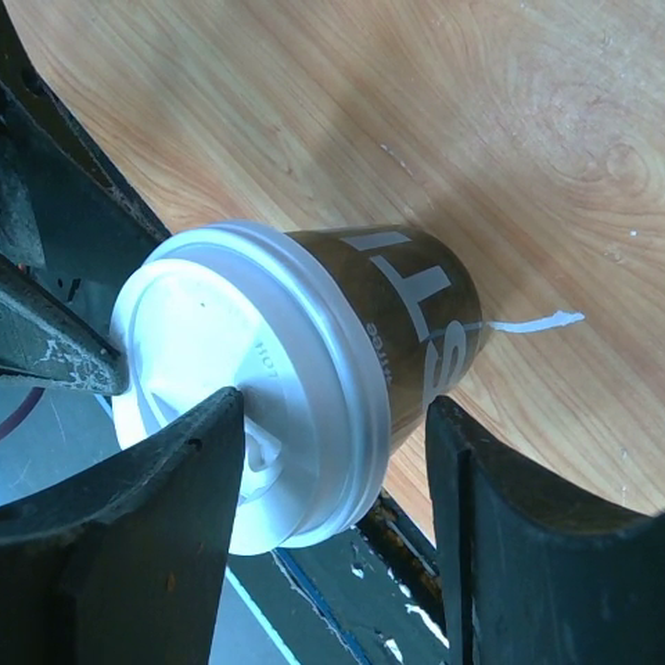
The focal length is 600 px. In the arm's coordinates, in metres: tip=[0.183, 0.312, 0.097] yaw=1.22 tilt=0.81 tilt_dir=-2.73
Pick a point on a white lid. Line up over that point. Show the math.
White lid: pixel (232, 317)
Going straight down, the gripper lands at: (334, 401)
Gap right in the picture ≈ -0.013 m
Gap up in the picture ≈ 0.025 m
Picture right, in the arm's axes = (cos(yaw), sin(yaw)) = (cos(1.22), sin(1.22)) = (0.344, 0.939)
Picture up, in the arm's axes = (-sin(yaw), cos(yaw)) = (-0.939, 0.344)
Move = gap right * picture right + gap up * picture up = -0.013 * (0.344, 0.939) + 0.025 * (-0.939, 0.344) = (-0.028, -0.004) m
Goal = tip + move = (0.183, 0.312) + (-0.028, -0.004) = (0.155, 0.308) m
Distance to move = sqrt((-0.028)^2 + (-0.004)^2) = 0.028 m
Lined up to begin with (within 0.02 m)? 0.028 >= 0.02, so no
